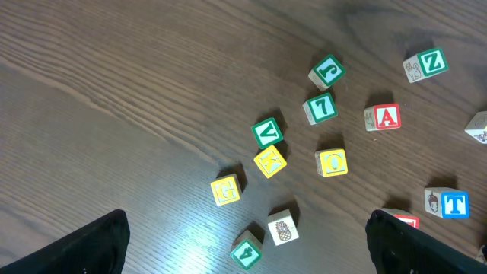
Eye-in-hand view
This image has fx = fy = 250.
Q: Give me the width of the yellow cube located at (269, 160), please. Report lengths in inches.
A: 1.2 inches.
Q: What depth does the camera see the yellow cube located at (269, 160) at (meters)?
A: 0.299 meters.
